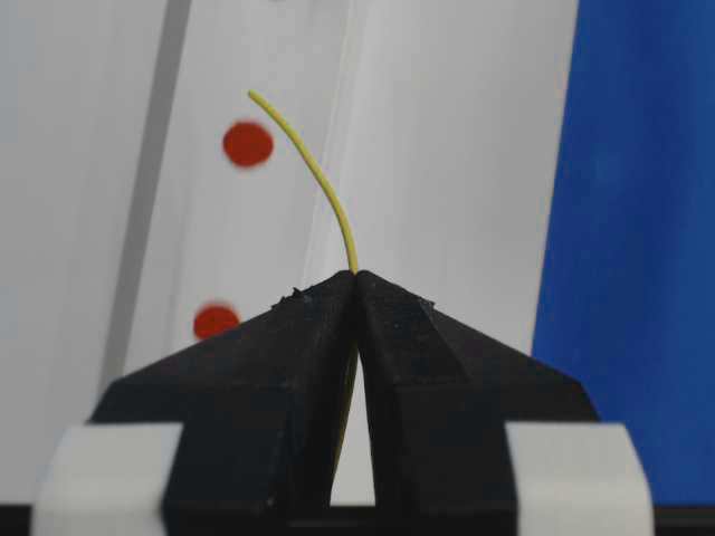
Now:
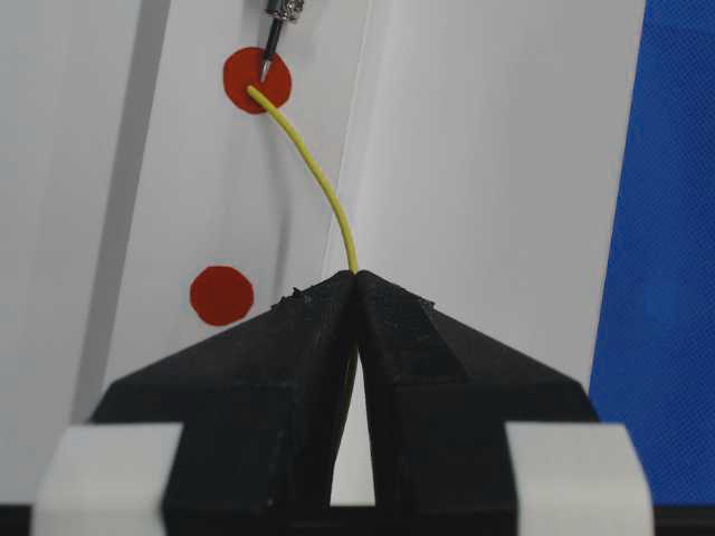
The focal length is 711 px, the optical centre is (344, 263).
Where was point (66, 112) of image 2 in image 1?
[122, 17]
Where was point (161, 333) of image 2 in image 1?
[198, 178]
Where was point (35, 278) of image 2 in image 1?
[95, 146]
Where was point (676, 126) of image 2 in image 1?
[609, 35]
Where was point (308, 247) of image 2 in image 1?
[315, 112]
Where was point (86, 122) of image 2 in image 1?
[138, 25]
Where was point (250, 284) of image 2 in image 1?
[269, 139]
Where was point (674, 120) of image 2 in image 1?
[607, 30]
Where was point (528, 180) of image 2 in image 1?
[491, 75]
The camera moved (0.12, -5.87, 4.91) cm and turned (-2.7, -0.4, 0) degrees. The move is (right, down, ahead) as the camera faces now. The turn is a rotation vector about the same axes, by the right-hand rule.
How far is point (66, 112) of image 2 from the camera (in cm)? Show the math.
Same point in image 1: (122, 17)
Lens distortion: small
With the camera's turn undone = (122, 17) rotated by (2.7, 0.4, 0) degrees = (124, -21)
Disparity in y = -21 - 112 = -133 px
Pixels from centre = -21 - 263 = -284 px
Depth = (focal length * move down - pixels from centre * move ahead) / disparity = (711 * (-5.87) - (-284) * 4.91) / (-133) = (-4173.57 - (-1394.44)) / (-133) = -2779.13 / (-133) = 20.9 cm
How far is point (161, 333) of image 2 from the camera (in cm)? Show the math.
Same point in image 1: (198, 178)
Lens distortion: small
With the camera's turn undone = (198, 178) rotated by (2.7, 0.4, 0) degrees = (202, 144)
Disparity in y = 144 - 333 = -189 px
Pixels from centre = 144 - 263 = -119 px
Depth = (focal length * move down - pixels from centre * move ahead) / disparity = (711 * (-5.87) - (-119) * 4.91) / (-189) = (-4173.57 - (-584.29)) / (-189) = -3589.28 / (-189) = 19.0 cm
